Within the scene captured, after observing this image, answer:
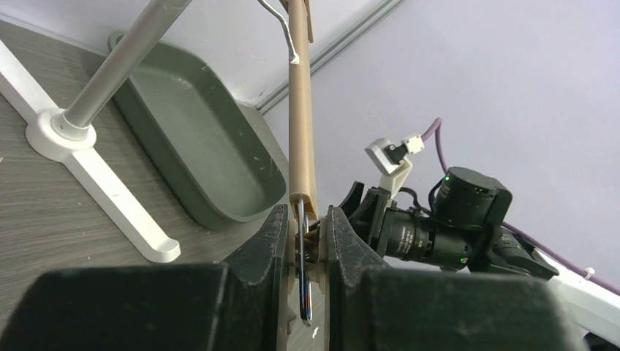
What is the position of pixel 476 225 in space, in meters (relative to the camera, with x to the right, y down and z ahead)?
(0.186, 0.053, 0.350)

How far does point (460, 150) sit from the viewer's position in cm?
76.5

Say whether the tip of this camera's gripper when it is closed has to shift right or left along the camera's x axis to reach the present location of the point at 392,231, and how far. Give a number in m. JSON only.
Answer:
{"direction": "right", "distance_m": 0.095}

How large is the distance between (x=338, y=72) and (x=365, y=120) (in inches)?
6.33

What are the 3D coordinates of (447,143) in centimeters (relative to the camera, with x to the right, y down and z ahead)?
(34.1, -8.4, 77.7)

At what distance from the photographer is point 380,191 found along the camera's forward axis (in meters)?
0.340

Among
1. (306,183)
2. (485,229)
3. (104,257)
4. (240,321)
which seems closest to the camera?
(240,321)

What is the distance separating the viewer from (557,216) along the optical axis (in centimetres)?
68.8

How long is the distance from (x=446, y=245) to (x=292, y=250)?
0.289m

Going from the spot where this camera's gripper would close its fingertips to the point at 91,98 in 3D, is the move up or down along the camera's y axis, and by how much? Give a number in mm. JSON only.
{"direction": "up", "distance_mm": 99}

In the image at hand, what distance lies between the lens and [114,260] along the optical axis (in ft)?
1.098

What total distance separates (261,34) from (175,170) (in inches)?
16.39

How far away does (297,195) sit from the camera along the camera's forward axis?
0.141m

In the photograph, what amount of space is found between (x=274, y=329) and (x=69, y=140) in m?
0.377

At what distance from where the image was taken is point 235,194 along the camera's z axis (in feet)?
1.908

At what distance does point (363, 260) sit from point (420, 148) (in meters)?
0.299

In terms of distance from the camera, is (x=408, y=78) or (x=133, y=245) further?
(x=408, y=78)

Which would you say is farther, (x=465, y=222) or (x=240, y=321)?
(x=465, y=222)

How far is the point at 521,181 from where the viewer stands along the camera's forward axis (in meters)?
0.715

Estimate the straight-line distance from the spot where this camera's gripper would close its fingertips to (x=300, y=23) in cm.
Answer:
13.7

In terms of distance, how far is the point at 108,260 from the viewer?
0.330m

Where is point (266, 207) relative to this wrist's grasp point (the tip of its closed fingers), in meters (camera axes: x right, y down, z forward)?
(-0.080, 0.039, 0.455)

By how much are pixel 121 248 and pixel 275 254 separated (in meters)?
0.332

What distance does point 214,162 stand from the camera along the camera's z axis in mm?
585

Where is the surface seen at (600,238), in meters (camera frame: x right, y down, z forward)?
(0.614, 0.127, 0.659)

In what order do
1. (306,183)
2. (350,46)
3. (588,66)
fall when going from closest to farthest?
1. (306,183)
2. (588,66)
3. (350,46)

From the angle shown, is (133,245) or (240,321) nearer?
(240,321)
